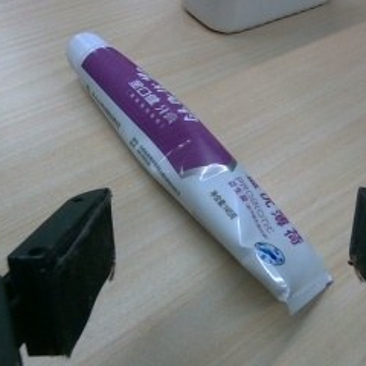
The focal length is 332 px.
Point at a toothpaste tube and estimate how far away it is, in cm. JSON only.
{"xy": [189, 153], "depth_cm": 15.6}
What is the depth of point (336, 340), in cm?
13.5
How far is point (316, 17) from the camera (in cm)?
29.3
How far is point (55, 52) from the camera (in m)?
0.236
